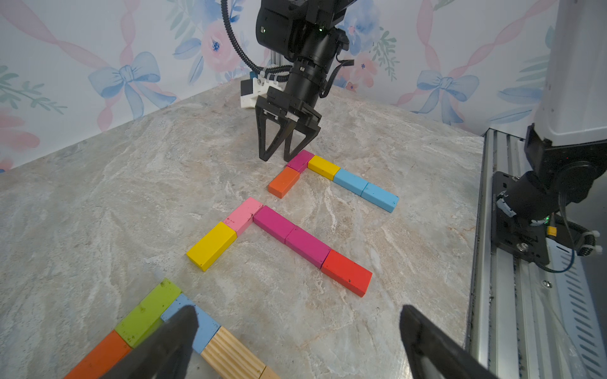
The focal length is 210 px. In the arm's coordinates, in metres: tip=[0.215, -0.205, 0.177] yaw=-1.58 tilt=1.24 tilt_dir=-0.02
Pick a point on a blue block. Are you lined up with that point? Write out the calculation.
Blue block: at (386, 200)
Spot straight below the gripper: (291, 368)
Offset right in the picture: about 0.157 m
Offset up in the picture: about 0.212 m
Picture right, in the arm's axes = (cos(yaw), sin(yaw)) = (cos(-1.58), sin(-1.58)) = (-0.009, -1.000)
Picture up, in the arm's axes = (-sin(yaw), cos(yaw)) = (1.000, -0.009)
Move = offset right * picture right + offset up * picture up = 0.157 * (-0.009, -1.000) + 0.212 * (1.000, -0.009) = (0.211, -0.159) m
Target = tip + move = (0.215, -0.205) + (0.211, -0.159) = (0.426, -0.364) m
Distance to move = sqrt(0.211^2 + (-0.159)^2) = 0.264 m
Lined up (within 0.02 m)? 0.264 >= 0.02, so no
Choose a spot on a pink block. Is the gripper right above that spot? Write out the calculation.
Pink block: at (239, 220)
Spot straight below the gripper: (291, 368)
Offset right in the picture: about -0.081 m
Offset up in the picture: about 0.160 m
Picture right, in the arm's axes = (cos(yaw), sin(yaw)) = (cos(-1.58), sin(-1.58)) = (-0.009, -1.000)
Picture up, in the arm's axes = (-sin(yaw), cos(yaw)) = (1.000, -0.009)
Move = offset right * picture right + offset up * picture up = -0.081 * (-0.009, -1.000) + 0.160 * (1.000, -0.009) = (0.161, 0.080) m
Target = tip + move = (0.215, -0.205) + (0.161, 0.080) = (0.376, -0.125) m
Distance to move = sqrt(0.161^2 + 0.080^2) = 0.180 m
Lined up (within 0.02 m)? 0.180 >= 0.02, so no
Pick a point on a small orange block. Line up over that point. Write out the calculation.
Small orange block: at (287, 178)
Spot straight below the gripper: (291, 368)
Offset right in the picture: about -0.013 m
Offset up in the picture: about 0.251 m
Picture right, in the arm's axes = (cos(yaw), sin(yaw)) = (cos(-1.58), sin(-1.58)) = (-0.009, -1.000)
Picture up, in the arm's axes = (-sin(yaw), cos(yaw)) = (1.000, -0.009)
Move = offset right * picture right + offset up * picture up = -0.013 * (-0.009, -1.000) + 0.251 * (1.000, -0.009) = (0.251, 0.011) m
Target = tip + move = (0.215, -0.205) + (0.251, 0.011) = (0.466, -0.194) m
Distance to move = sqrt(0.251^2 + 0.011^2) = 0.251 m
Lined up already (within 0.02 m)? 0.251 >= 0.02, so no
